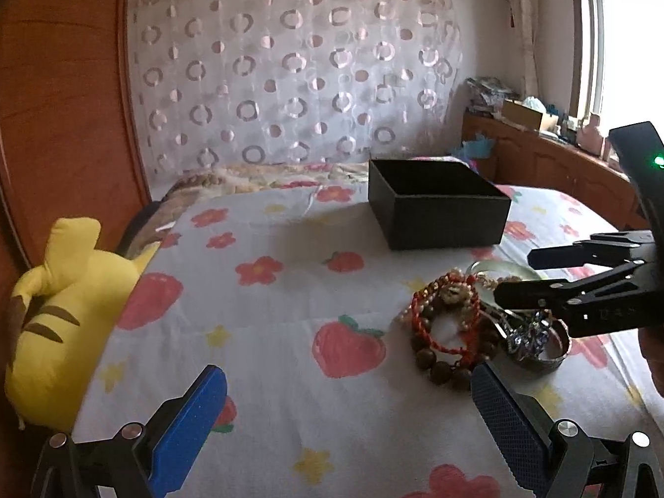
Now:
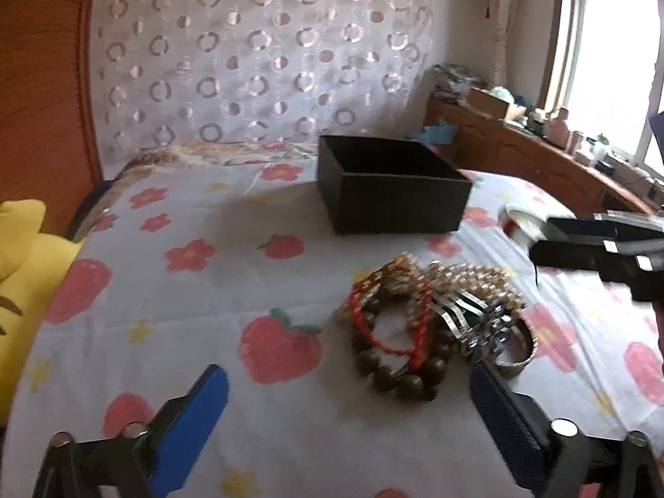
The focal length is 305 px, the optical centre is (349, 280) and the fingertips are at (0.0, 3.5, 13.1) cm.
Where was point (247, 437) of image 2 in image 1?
[321, 423]
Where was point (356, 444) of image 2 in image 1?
[416, 427]
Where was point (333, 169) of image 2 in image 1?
[385, 192]
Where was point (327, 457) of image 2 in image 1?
[391, 439]
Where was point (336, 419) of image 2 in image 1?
[398, 407]
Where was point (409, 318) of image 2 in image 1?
[461, 323]
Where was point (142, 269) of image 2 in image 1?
[213, 282]
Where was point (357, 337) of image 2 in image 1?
[415, 338]
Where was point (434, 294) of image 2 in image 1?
[482, 302]
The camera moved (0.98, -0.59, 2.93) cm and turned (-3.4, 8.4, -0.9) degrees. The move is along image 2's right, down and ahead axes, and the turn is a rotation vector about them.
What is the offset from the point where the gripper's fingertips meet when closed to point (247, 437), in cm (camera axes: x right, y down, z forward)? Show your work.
In image 1: (321, 423)
Lens distortion: too large to triangulate
Estimated depth ≈ 12.6 cm
Right of the camera ≈ -4.9 cm
Down from the camera ≈ 7.5 cm
From the fingertips = (right, down, depth) - fingertips = (-4.9, 7.5, 12.6) - (0.0, 3.5, 13.1) = (-4.9, 4.0, -0.5) cm
Between the fingers? no
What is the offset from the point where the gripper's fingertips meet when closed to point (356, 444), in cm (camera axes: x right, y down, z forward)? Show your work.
In image 1: (416, 427)
Lens distortion: noticeable, but triangulation still works here
Without the rotation = (416, 427) rotated by (3.4, -8.4, 0.9) degrees = (367, 403)
Shift in y = 403 - 444 = -41 px
Pixels from centre = 403 - 280 = 123 px
Depth = (focal length · move down - pixels from centre · move ahead) / shift = (305 · (-0.59) - 123 · 2.93) / (-41) = (-179.95 - 360.39) / (-41) = -540.34 / (-41) = 13.2 cm
Right of the camera ≈ 0.3 cm
Down from the camera ≈ 7.9 cm
From the fingertips = (right, down, depth) - fingertips = (0.3, 7.9, 13.2) - (0.0, 3.5, 13.1) = (0.3, 4.4, 0.1) cm
Between the fingers? no
